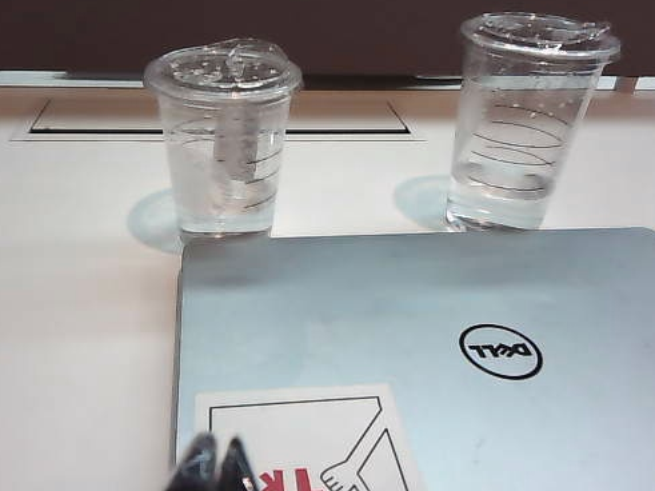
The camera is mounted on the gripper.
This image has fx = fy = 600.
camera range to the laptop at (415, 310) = 0.34 m
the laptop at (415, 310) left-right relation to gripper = right
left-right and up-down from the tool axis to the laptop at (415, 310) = right 0.08 m and down 0.13 m
